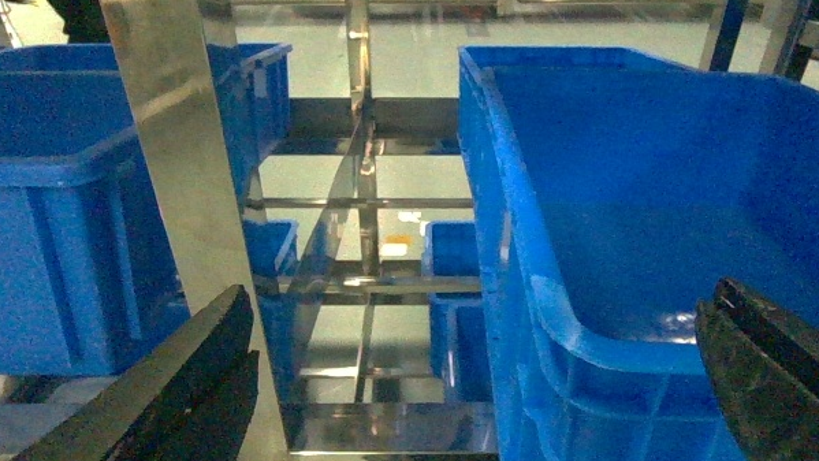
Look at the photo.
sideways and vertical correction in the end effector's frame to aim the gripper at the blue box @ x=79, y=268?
Left by 24 centimeters, down by 18 centimeters.

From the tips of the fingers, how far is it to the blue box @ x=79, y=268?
About 37 centimeters.

